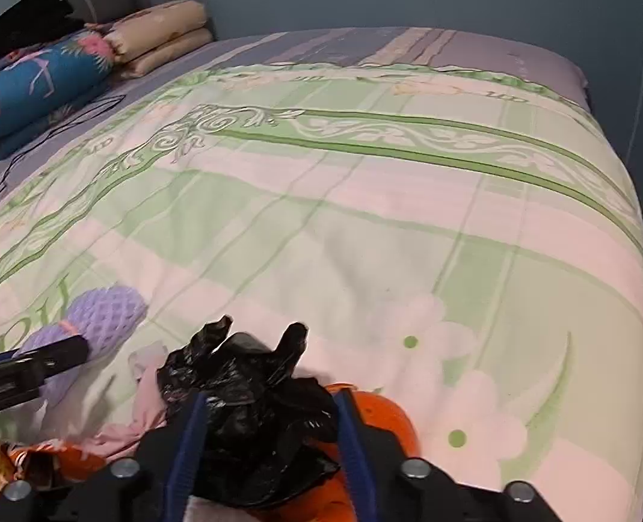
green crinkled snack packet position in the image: not found
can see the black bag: yes
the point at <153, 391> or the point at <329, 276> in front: the point at <153, 391>
